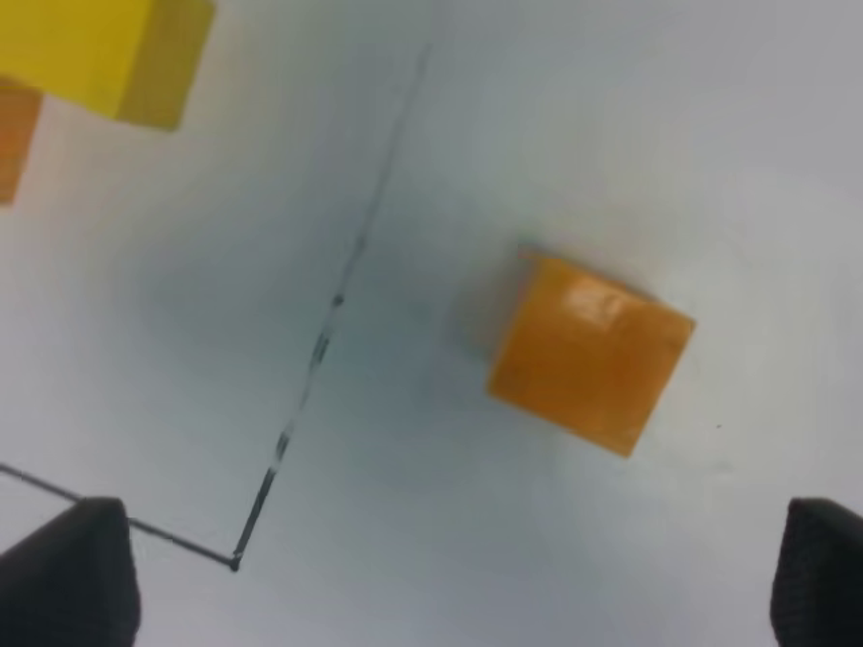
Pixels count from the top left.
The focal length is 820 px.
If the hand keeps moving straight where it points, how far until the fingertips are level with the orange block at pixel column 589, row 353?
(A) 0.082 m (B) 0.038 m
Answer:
(A)
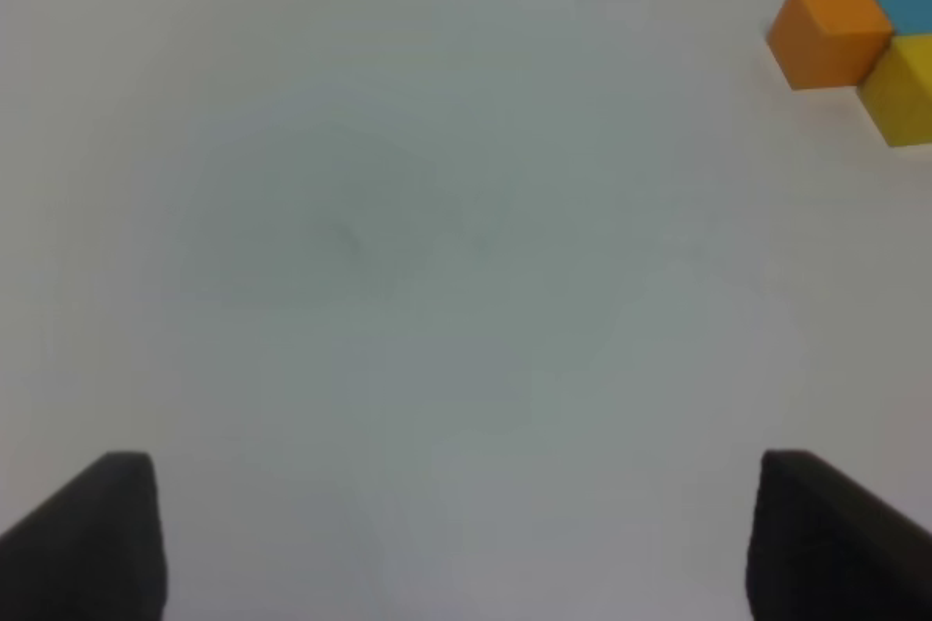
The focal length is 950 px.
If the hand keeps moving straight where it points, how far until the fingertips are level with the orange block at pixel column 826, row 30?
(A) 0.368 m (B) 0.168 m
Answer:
(A)
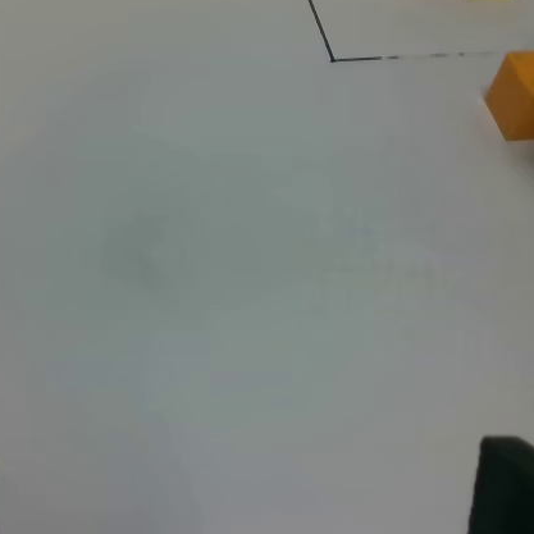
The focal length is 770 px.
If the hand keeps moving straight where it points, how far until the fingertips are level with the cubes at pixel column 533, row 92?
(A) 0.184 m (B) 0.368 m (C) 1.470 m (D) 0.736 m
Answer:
(B)
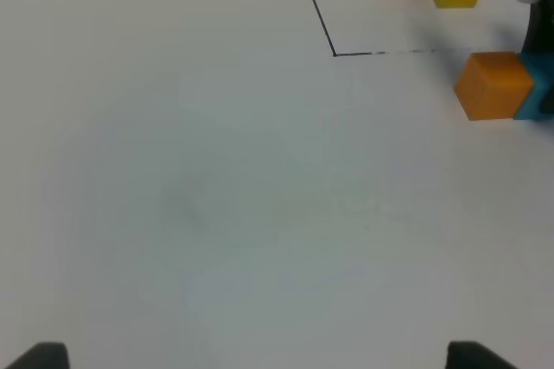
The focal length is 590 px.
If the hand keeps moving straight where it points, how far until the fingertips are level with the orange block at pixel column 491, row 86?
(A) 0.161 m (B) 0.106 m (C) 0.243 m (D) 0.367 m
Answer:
(D)
